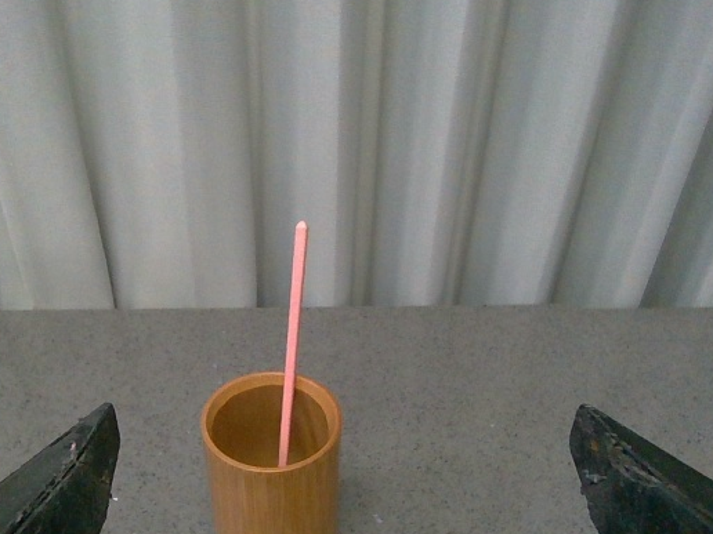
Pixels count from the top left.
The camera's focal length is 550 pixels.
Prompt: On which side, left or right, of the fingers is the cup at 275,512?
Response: Easy: left.

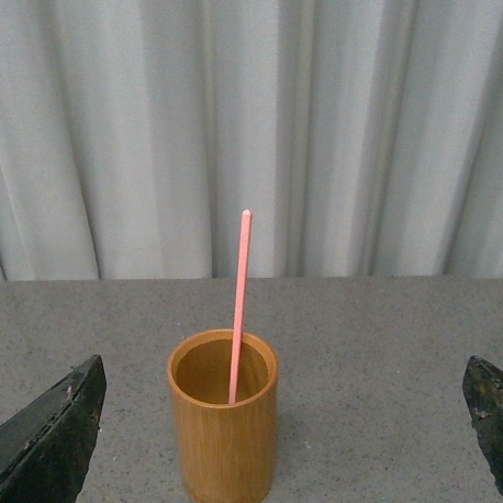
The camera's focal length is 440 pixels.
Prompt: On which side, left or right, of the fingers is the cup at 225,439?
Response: Easy: left.

